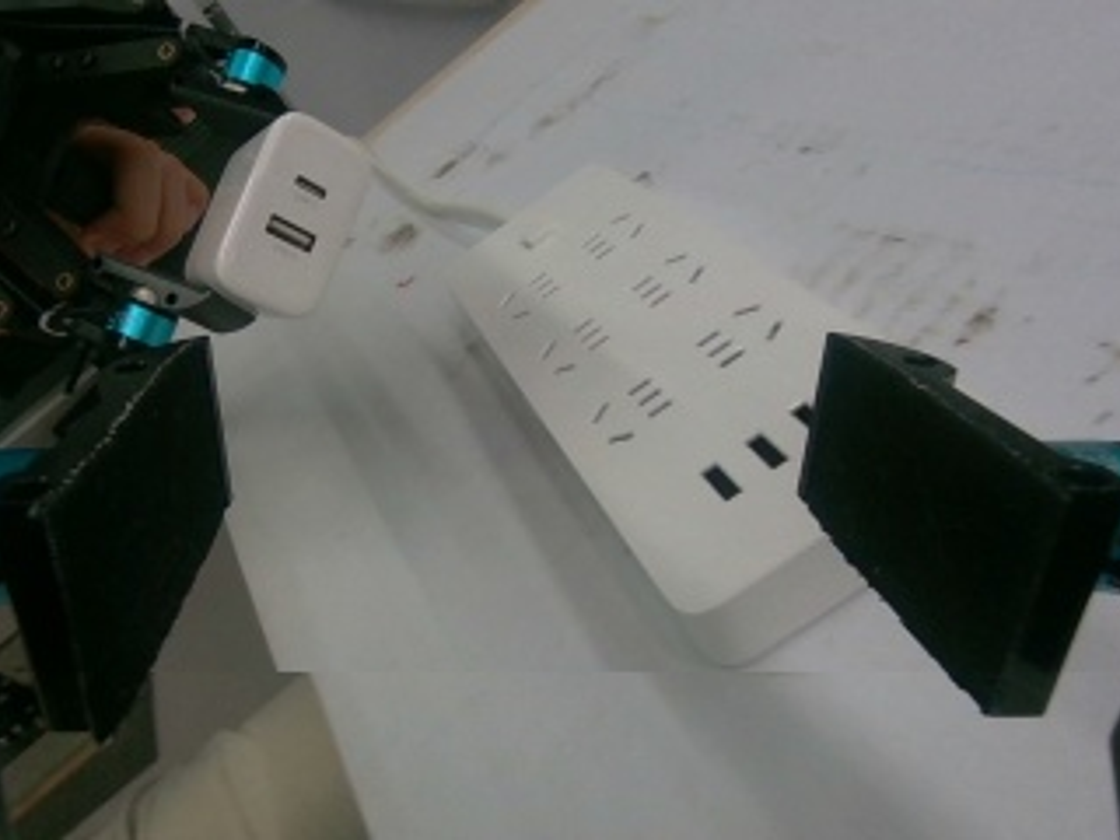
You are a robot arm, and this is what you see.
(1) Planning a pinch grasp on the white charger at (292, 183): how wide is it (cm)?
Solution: about 3.6 cm
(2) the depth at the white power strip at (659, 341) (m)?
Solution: about 0.242 m
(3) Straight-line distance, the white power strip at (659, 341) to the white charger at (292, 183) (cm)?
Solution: about 12.5 cm
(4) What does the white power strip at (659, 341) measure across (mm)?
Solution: about 84 mm
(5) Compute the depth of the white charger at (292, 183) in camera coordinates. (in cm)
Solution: about 18.1 cm
